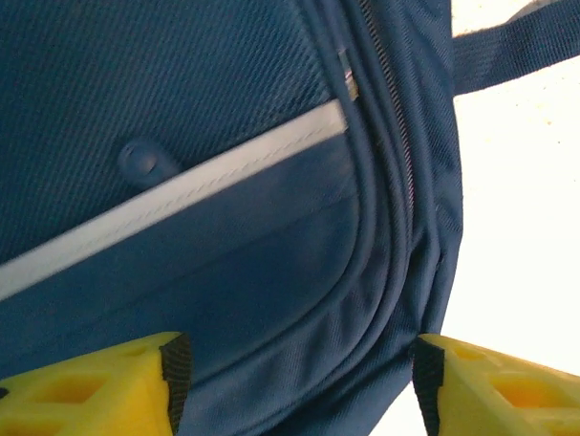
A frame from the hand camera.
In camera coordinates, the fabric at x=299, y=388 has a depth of 12.1 cm.
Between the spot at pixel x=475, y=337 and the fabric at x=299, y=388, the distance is 9.9 cm.
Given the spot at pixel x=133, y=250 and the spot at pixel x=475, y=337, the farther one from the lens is the spot at pixel x=475, y=337.
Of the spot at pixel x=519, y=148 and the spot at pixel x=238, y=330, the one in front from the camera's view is the spot at pixel x=238, y=330.
